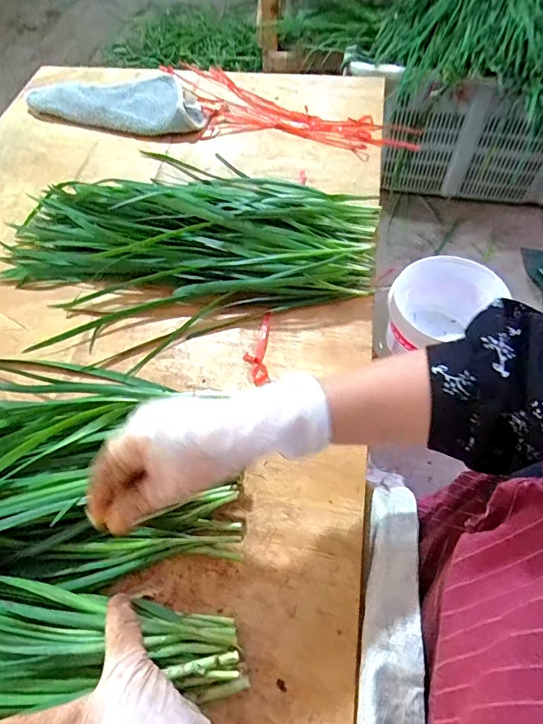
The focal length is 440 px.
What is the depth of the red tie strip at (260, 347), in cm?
45.9
